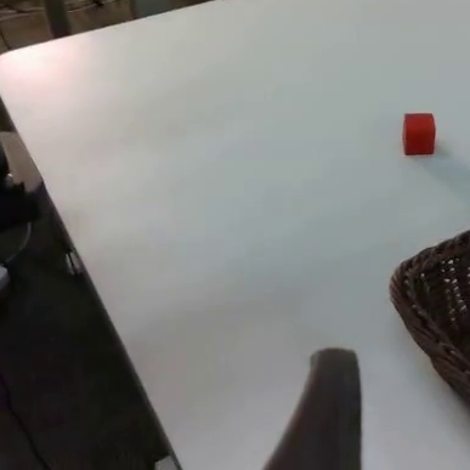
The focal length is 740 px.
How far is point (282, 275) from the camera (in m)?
0.592
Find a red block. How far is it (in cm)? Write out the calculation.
Position in the image: (419, 130)
Edges: (419, 113), (419, 154)
Apparent span = 154 - 113 = 41 px
True span ≈ 4.0 cm
Depth = focal length × true span / apparent span = 740 × 4.0 / 41 = 72.2 cm
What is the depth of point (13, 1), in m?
3.051
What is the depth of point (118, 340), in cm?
54.3
